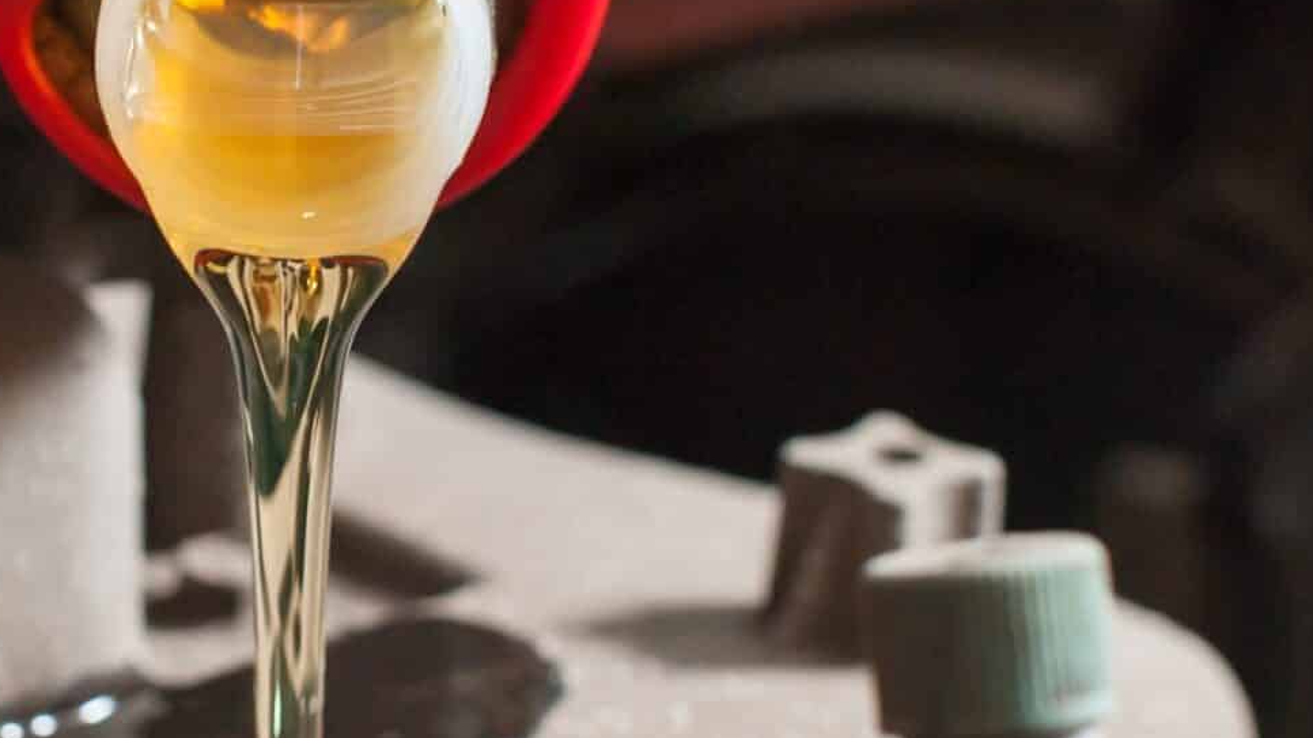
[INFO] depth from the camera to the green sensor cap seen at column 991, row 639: 44 centimetres
